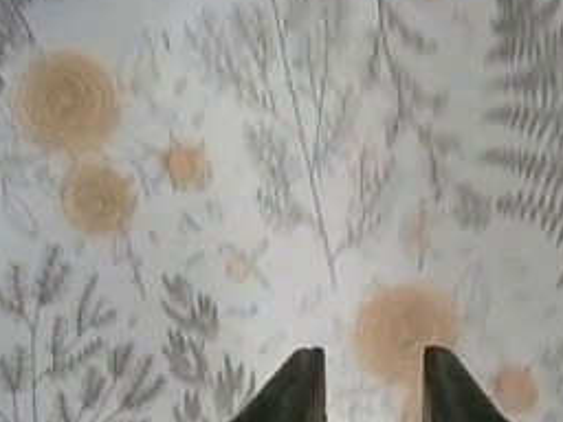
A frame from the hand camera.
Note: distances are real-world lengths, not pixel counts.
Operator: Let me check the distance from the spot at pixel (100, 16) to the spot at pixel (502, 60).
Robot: Around 0.172 meters, point to point.
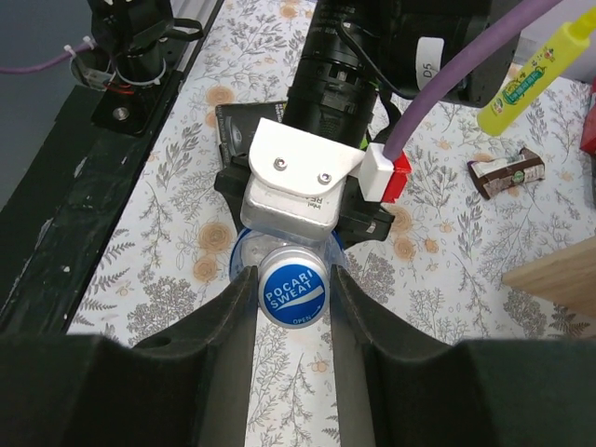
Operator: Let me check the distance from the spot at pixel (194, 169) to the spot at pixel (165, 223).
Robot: Around 0.081 meters, point to point.
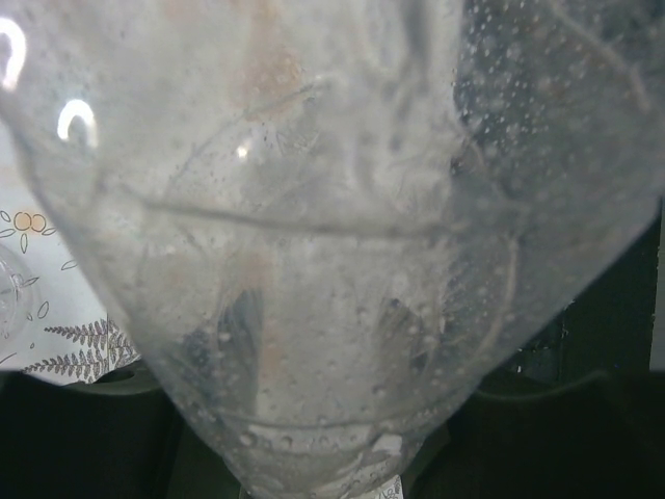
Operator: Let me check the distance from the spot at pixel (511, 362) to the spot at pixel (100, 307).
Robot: Around 0.232 meters, point to point.
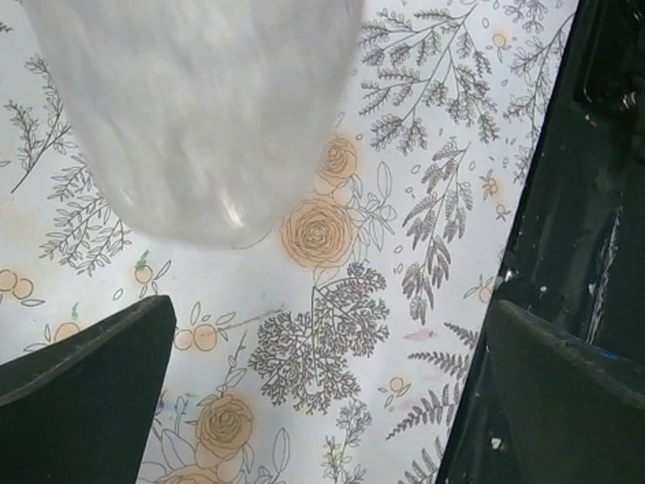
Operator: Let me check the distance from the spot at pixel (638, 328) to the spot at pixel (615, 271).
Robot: Around 0.039 meters, point to point.
